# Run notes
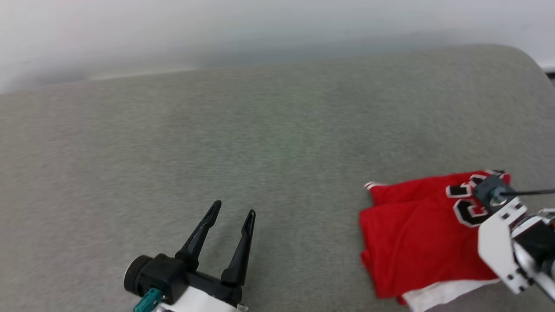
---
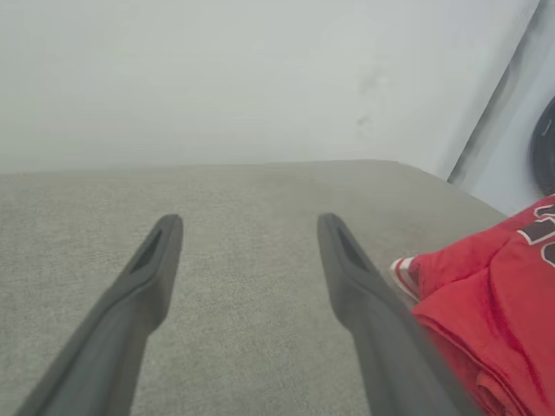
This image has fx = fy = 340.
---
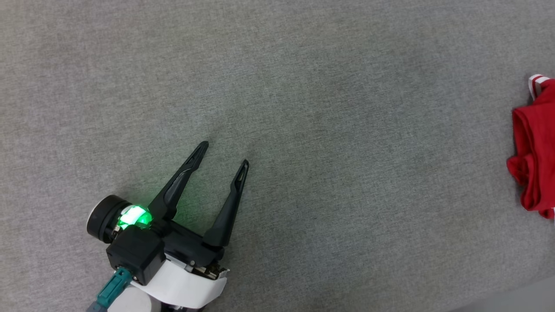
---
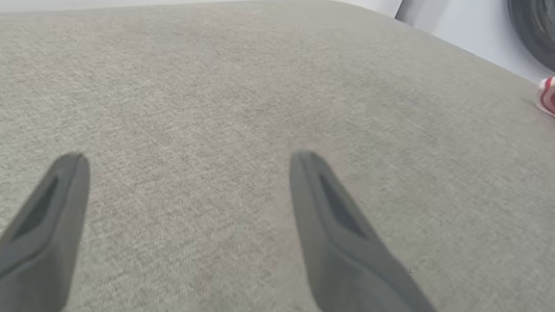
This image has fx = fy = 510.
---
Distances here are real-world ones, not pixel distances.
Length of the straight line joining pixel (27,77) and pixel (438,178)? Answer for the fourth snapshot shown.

8.8 inches.

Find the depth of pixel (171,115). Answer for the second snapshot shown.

23.5 inches.

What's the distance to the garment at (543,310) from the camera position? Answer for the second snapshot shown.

10.1 inches.

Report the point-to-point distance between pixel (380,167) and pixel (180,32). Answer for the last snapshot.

7.0 inches.

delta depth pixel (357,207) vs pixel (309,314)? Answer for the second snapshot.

6.9 inches.

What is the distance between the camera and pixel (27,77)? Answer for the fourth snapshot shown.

9.7 inches.

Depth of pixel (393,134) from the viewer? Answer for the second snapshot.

36.9 inches.

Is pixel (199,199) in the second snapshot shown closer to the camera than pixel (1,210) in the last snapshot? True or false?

False.

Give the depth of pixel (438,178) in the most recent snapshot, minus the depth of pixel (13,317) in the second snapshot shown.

3.4 inches.

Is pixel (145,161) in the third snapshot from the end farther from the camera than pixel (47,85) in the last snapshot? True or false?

True.

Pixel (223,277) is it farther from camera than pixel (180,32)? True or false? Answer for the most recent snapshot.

False.

